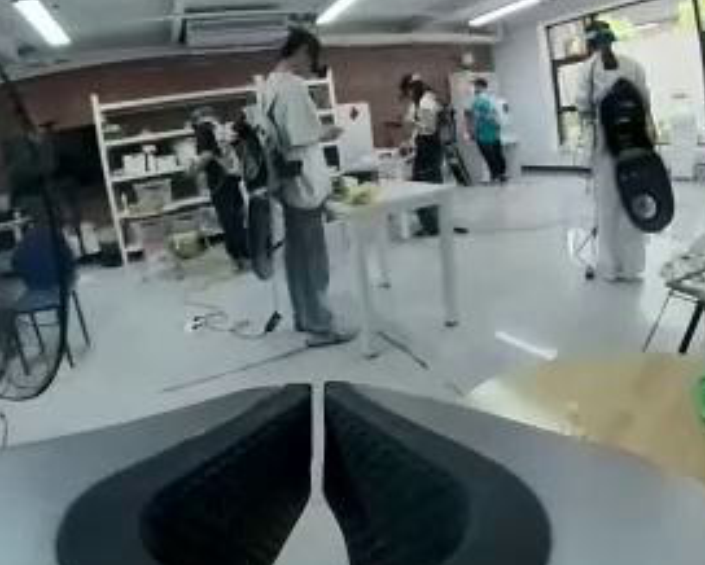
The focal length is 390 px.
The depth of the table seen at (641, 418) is 0.44 meters.
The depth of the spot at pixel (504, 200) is 4.80 meters.
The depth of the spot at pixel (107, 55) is 3.64 meters.
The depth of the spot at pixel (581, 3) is 4.03 meters.
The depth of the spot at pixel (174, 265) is 4.00 meters.
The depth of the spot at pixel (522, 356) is 1.85 meters.
